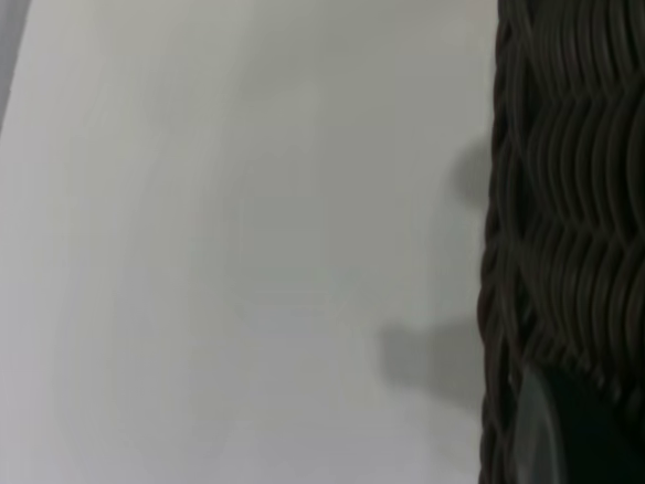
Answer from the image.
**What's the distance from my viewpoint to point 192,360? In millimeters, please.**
312 millimeters

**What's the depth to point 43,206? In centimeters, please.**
33.2 centimeters

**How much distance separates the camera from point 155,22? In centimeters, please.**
30.4 centimeters

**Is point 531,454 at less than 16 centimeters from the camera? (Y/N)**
Y

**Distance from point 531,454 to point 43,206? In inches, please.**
11.1 inches

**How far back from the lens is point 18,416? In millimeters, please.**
348 millimeters

